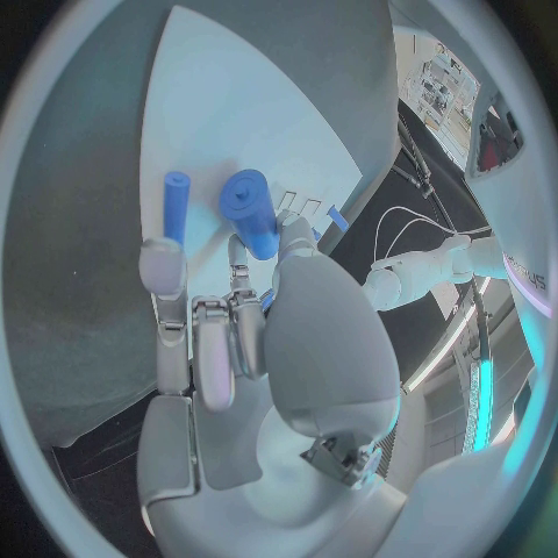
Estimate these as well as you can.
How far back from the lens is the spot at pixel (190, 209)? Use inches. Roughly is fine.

4 in

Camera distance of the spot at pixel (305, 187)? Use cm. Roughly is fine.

17 cm

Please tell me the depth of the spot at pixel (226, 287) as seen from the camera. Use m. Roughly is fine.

0.20 m

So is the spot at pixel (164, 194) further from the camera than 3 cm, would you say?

Yes

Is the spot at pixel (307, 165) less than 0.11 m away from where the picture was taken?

No

